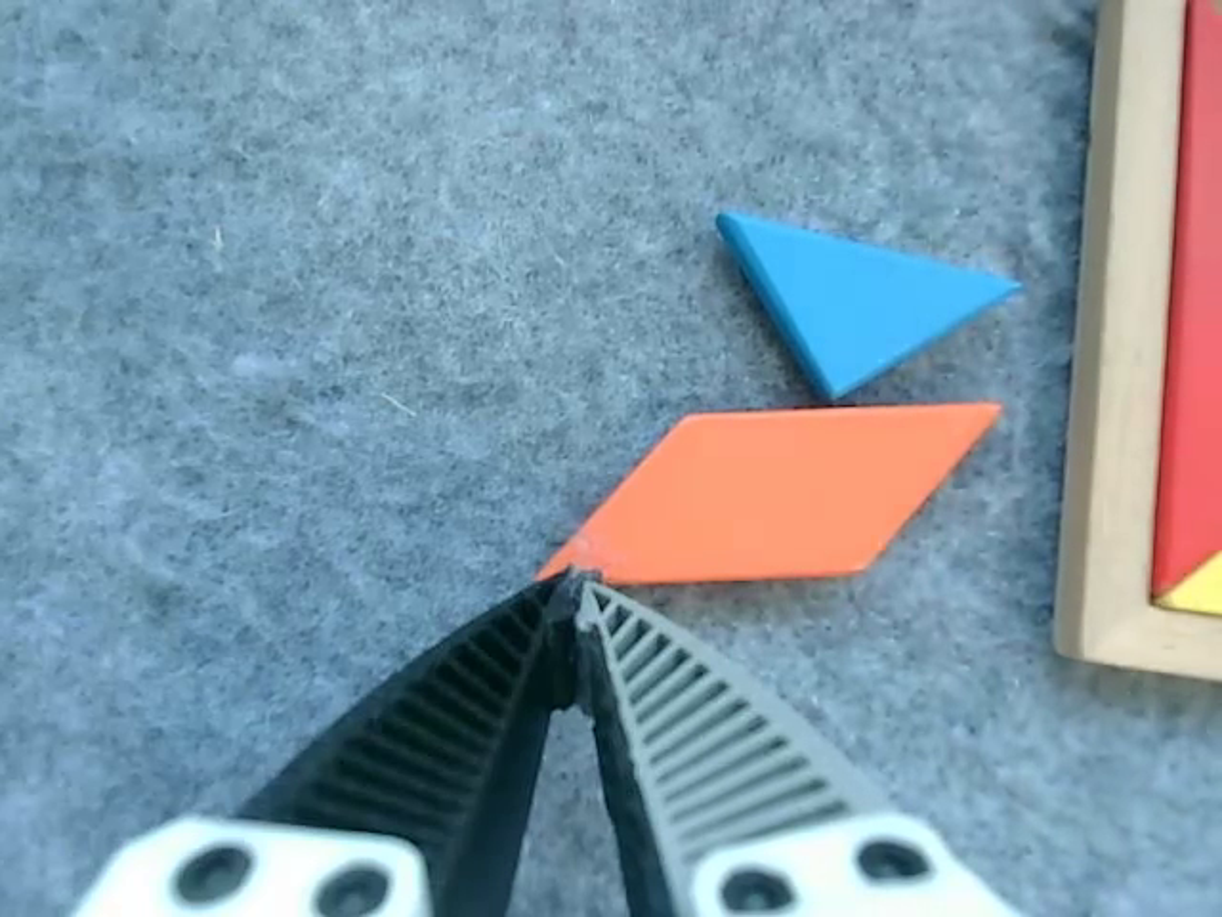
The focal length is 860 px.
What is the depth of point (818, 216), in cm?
14.1
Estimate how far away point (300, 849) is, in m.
0.073
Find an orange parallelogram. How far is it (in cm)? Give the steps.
Pixel: (757, 495)
Endpoints: (766, 411), (772, 577)
Apparent size = √((772 - 766)² + (577 - 411)²) = 166 px
True size ≈ 2.4 cm
Depth = focal length · true size / apparent size = 860 · 2.4 / 166 = 12.4 cm
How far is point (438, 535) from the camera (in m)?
0.136
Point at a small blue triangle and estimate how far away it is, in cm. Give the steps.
Pixel: (854, 306)
Endpoints: (833, 398), (869, 245)
Apparent size = √((869 - 833)² + (398 - 245)²) = 157 px
True size ≈ 2.4 cm
Depth = focal length · true size / apparent size = 860 · 2.4 / 157 = 13.1 cm
